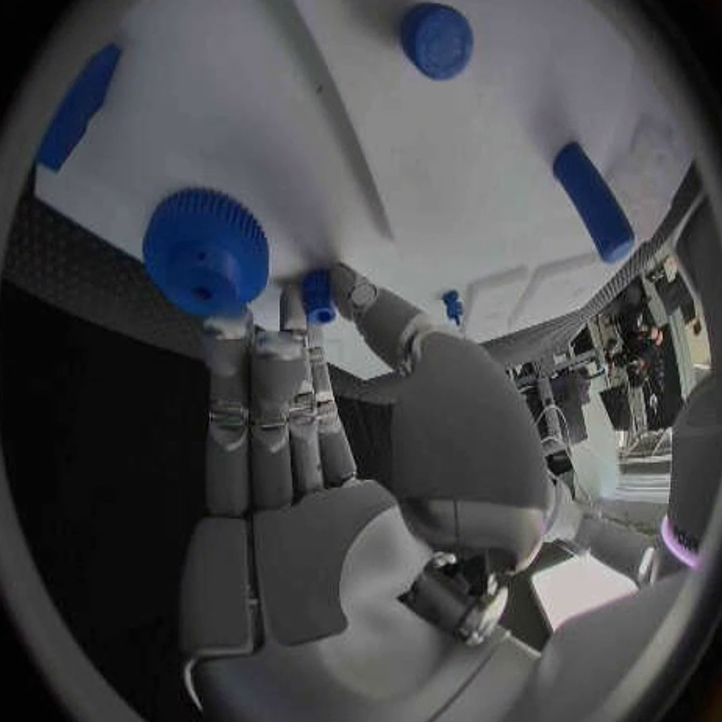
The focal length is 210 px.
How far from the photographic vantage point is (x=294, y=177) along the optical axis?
0.07 m

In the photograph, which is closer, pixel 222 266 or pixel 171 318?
pixel 222 266

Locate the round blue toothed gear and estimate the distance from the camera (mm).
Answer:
(205, 250), 64 mm

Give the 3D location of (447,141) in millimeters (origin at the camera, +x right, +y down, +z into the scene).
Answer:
(30, -60, 53)

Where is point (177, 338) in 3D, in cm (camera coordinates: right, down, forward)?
(-16.2, -1.6, 14.3)

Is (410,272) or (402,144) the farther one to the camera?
(410,272)

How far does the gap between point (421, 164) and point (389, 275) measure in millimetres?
69

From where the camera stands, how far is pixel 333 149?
0.06 meters

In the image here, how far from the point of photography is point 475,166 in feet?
0.20

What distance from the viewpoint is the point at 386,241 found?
0.10 metres

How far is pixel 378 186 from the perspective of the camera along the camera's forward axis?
66 millimetres

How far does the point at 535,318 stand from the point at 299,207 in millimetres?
302

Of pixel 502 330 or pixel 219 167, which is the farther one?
pixel 502 330

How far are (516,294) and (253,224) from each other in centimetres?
20.2

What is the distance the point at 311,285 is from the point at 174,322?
0.12 metres

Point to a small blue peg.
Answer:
(318,294)

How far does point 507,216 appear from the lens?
0.283ft

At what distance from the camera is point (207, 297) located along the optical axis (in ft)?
0.26

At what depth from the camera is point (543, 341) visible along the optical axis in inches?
14.74
